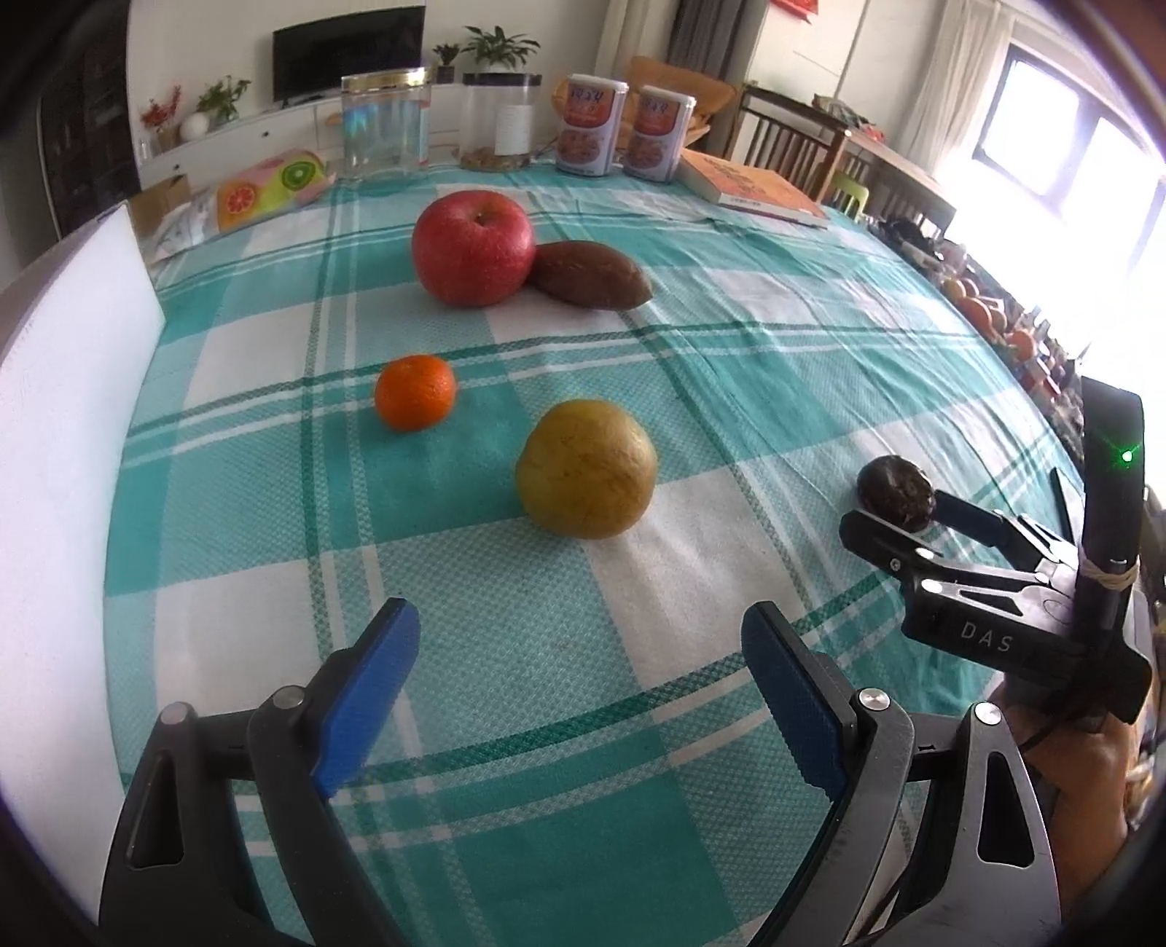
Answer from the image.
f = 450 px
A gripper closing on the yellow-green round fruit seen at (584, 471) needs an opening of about 4.3 cm.
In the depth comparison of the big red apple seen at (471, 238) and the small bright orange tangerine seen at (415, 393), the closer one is the small bright orange tangerine.
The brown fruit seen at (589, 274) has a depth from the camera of 22.7 cm.
